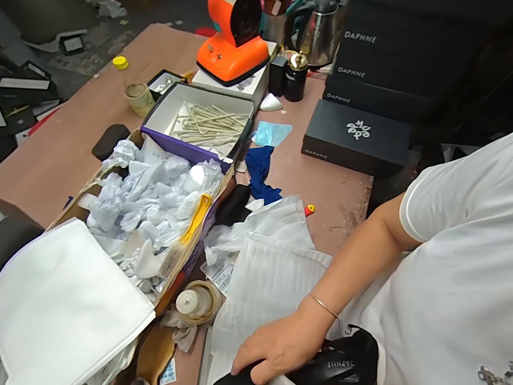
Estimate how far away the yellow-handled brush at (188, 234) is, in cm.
52.5
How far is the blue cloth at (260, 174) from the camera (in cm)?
71.5
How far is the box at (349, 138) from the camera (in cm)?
72.3
